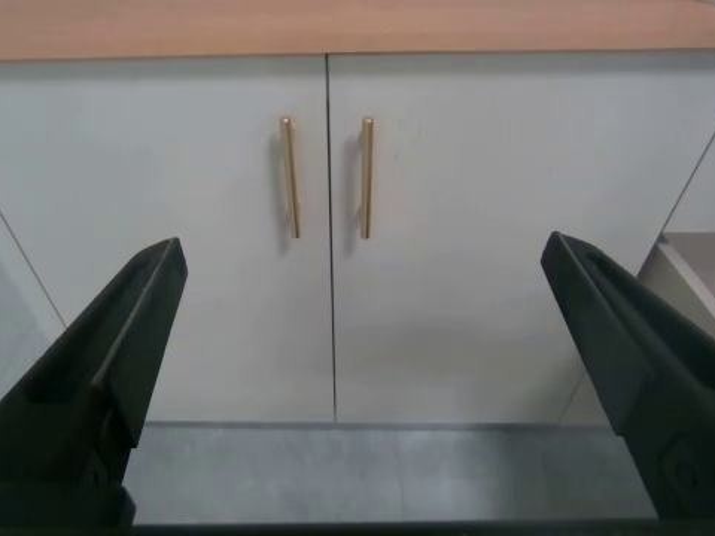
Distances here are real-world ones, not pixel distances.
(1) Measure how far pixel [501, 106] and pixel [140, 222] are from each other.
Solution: ~41.8 cm
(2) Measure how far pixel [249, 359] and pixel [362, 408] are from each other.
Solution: ~23.0 cm
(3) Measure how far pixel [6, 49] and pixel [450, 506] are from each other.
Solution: ~91.7 cm
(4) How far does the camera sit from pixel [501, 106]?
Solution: ~47.7 cm
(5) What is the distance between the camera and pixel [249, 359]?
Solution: ~73.8 cm
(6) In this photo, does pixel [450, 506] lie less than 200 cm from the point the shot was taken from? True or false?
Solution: true
